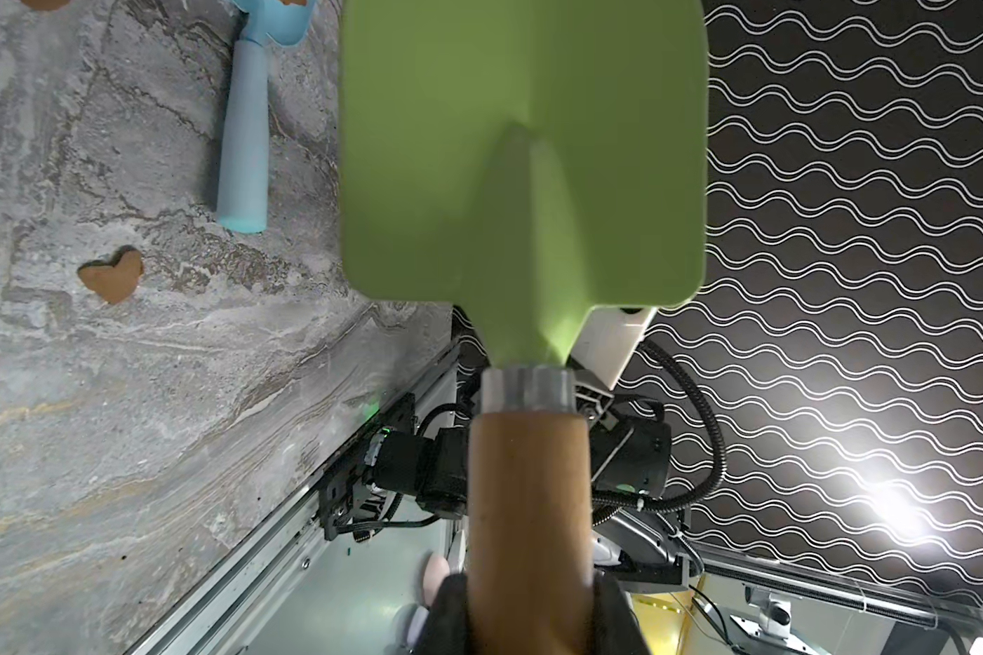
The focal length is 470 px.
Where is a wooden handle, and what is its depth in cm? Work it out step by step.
Position in the image: (529, 563)
Edges: (468, 597), (592, 597)
Apparent size = 592 - 468 = 124 px
Physical size ≈ 2.1 cm
Depth = focal length · physical size / apparent size = 470 · 2.1 / 124 = 8.0 cm
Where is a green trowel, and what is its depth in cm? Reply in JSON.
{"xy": [524, 69], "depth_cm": 9.4}
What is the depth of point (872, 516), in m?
0.78
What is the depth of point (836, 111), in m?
0.62
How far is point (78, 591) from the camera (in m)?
0.24
